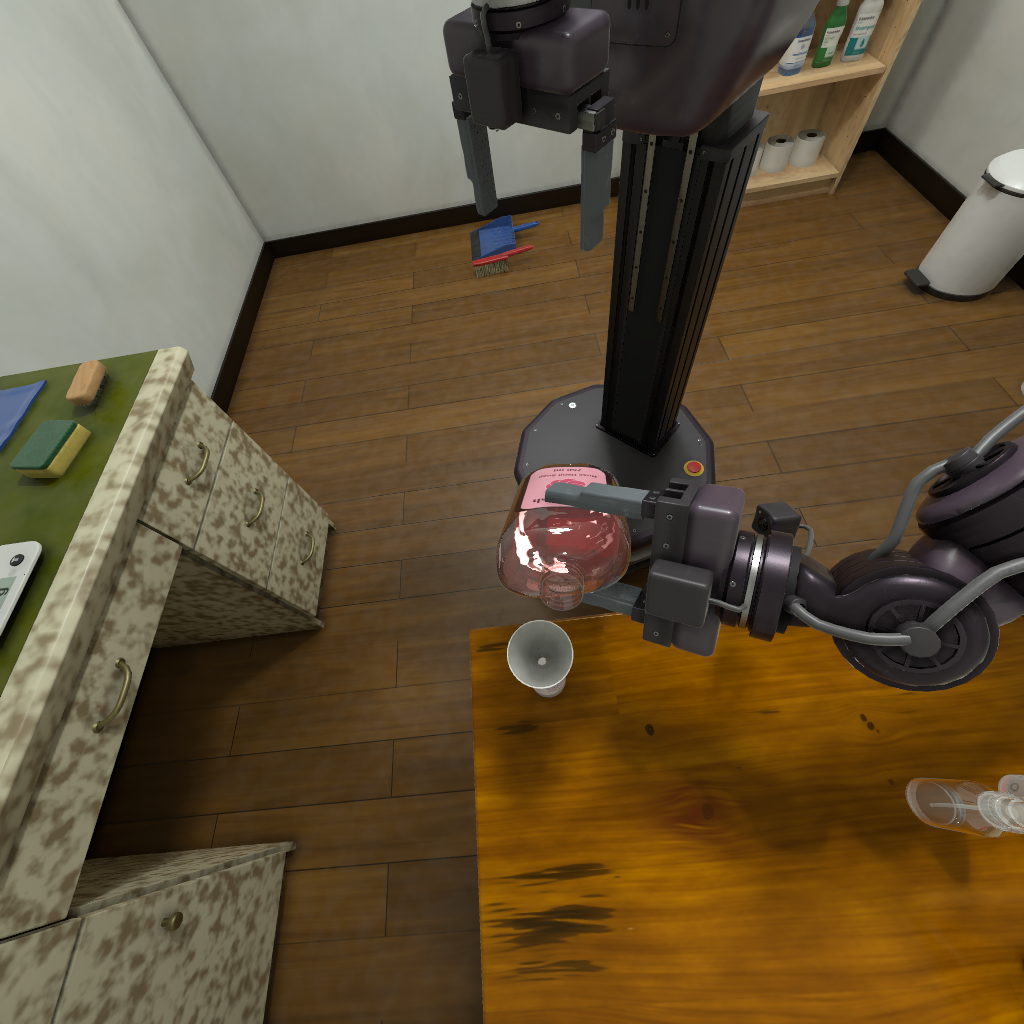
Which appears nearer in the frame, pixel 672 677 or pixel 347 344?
pixel 672 677

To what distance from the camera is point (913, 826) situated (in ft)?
1.17

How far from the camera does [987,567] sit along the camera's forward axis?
0.716 feet

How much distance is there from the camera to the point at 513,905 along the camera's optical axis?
363 mm

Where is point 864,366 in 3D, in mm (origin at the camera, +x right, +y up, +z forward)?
(1210, 499, 1513)

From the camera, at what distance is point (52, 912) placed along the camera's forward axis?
21.37 inches

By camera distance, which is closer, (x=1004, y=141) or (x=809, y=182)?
(x=1004, y=141)

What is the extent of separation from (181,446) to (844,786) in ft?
3.56

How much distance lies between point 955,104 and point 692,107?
7.918ft

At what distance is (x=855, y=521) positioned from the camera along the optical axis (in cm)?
125.4

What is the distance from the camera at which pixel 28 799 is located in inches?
20.69

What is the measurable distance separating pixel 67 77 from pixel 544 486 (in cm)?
209.0

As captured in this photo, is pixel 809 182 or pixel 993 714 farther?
pixel 809 182

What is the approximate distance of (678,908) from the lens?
1.148 ft

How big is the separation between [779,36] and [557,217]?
206.8cm

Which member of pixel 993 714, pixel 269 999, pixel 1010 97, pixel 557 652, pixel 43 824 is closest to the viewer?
pixel 557 652

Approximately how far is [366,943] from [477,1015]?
0.863ft

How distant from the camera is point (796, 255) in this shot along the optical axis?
183.2 centimetres

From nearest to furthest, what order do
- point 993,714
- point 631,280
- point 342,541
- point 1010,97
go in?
1. point 993,714
2. point 631,280
3. point 342,541
4. point 1010,97

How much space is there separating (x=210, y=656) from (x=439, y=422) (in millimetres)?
1033

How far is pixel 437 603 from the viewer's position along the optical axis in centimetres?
129.1

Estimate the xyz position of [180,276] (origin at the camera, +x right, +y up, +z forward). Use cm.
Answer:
(-124.9, 88.7, 166.0)

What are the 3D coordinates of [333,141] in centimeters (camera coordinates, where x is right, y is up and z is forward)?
(-78.3, 162.6, 193.4)
